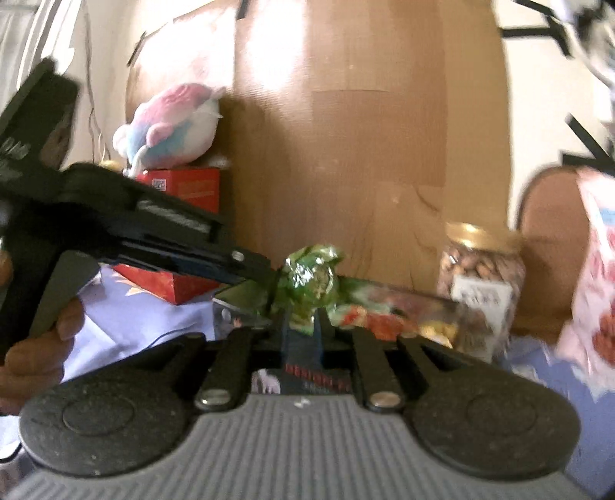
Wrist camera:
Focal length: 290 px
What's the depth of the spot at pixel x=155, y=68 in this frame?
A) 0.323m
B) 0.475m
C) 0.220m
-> B
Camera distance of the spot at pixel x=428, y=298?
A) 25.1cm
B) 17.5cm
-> A
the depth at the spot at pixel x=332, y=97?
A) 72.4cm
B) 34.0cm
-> B
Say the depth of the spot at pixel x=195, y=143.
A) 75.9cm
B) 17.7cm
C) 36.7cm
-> C
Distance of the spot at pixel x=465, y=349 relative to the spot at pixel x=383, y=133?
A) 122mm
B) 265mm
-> B
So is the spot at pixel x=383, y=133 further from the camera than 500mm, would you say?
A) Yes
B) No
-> B
